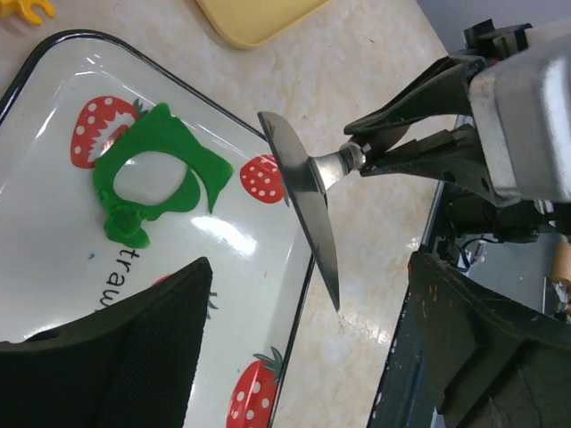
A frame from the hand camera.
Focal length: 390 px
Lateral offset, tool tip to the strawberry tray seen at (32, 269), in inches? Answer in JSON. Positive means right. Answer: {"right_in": -6.9}
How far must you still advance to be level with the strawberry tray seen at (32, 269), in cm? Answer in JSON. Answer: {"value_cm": 4.5}
